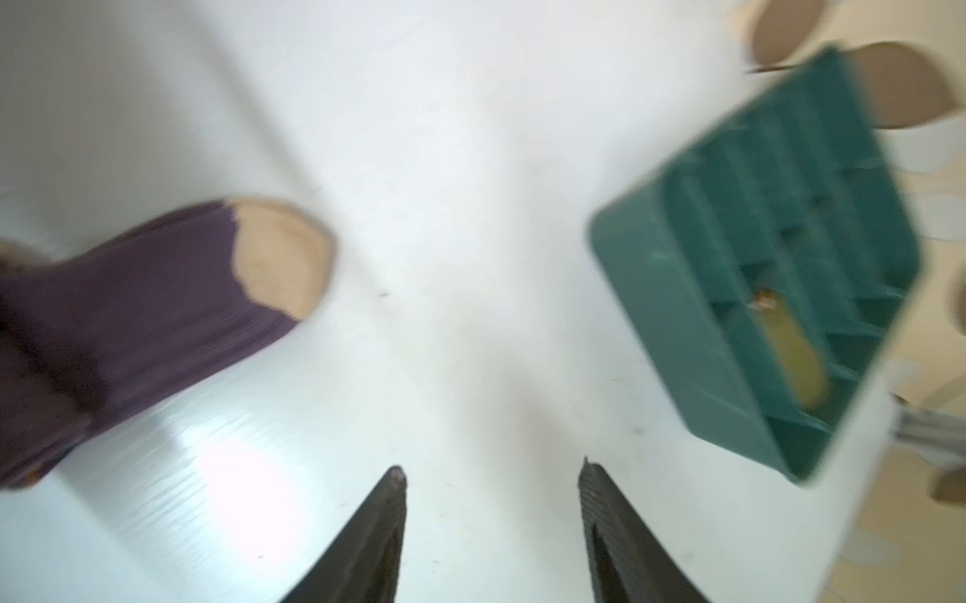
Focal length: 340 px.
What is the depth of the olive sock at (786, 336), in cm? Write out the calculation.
Physical size ~ 10.0 cm
Opposite edges: (764, 290), (819, 403)
Apparent size = sqrt((819 - 764)**2 + (403 - 290)**2) = 126 px
Distance = focal length * physical size / apparent size = 340 * 10.0 / 126 = 27.0 cm
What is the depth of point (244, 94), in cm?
20.0
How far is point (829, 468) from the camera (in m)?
0.388
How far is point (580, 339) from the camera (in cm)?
27.6
